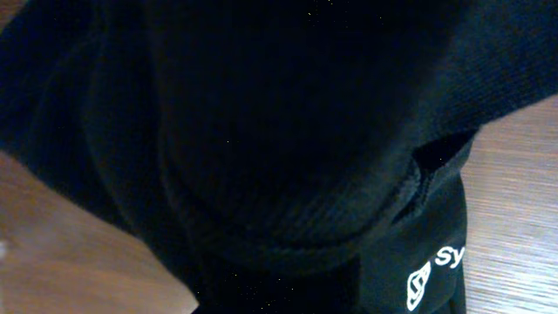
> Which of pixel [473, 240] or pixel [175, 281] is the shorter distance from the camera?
Going with pixel [473, 240].
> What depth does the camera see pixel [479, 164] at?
Pixel [479, 164] sits about 6.1 in away.
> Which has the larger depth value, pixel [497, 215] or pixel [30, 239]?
Pixel [30, 239], it's more distant.
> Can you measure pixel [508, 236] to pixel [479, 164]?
Just about 1.8 in.
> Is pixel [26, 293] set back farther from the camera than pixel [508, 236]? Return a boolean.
true
